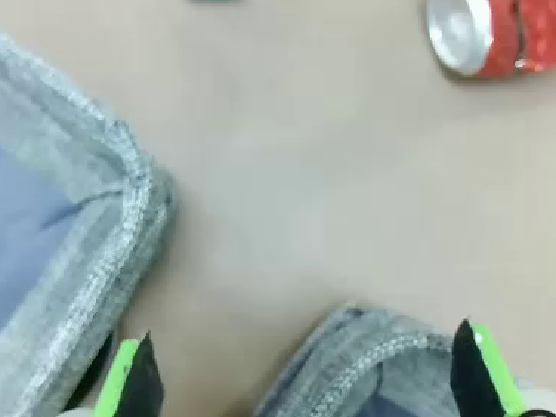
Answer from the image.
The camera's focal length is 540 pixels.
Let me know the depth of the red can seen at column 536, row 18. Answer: 24.0 cm
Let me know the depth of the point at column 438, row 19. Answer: 27.0 cm
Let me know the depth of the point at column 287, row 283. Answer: 25.0 cm
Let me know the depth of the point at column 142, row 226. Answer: 17.1 cm
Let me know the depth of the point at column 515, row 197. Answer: 27.0 cm
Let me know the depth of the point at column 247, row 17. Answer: 26.3 cm
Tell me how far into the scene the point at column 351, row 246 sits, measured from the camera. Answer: 25.6 cm
